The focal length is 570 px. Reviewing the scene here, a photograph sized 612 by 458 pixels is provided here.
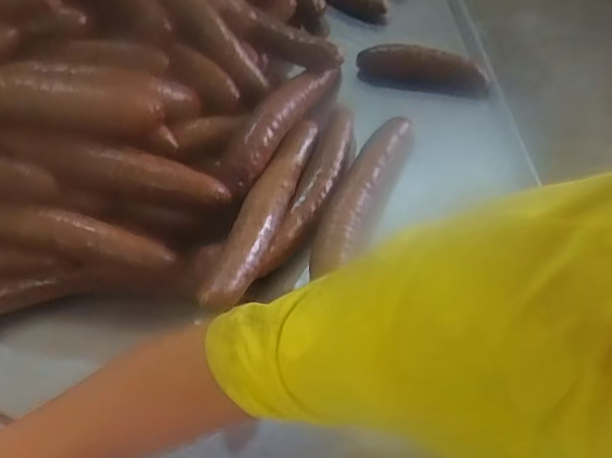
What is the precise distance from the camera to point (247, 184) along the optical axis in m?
0.540

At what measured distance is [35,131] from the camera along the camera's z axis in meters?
0.482

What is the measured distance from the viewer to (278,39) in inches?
26.40

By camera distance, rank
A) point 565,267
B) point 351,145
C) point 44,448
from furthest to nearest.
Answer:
point 351,145
point 44,448
point 565,267

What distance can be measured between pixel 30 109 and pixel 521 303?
42.4 cm

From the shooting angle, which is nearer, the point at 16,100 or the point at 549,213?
the point at 549,213

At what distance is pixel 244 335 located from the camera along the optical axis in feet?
1.101

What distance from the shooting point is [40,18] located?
0.524 metres

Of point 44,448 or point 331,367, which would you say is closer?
point 331,367

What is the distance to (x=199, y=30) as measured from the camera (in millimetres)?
575

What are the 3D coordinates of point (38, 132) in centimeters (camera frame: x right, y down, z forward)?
(-22.8, -8.2, 48.2)

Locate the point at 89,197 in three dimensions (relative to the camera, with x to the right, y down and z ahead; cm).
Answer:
(-18.9, -2.8, 49.4)

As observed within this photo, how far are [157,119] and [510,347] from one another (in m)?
0.386

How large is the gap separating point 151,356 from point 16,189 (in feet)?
0.727

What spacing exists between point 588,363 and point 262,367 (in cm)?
17.3

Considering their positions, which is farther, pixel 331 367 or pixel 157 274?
pixel 157 274

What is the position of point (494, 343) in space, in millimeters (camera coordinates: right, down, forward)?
(79, 48, 237)

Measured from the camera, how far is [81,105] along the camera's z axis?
0.483 m

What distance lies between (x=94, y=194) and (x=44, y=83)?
100 millimetres

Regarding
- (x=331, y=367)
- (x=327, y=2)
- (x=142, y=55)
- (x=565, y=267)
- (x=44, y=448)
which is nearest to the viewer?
(x=565, y=267)

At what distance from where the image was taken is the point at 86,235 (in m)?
0.478

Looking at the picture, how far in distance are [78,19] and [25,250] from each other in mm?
239

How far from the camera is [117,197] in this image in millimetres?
500
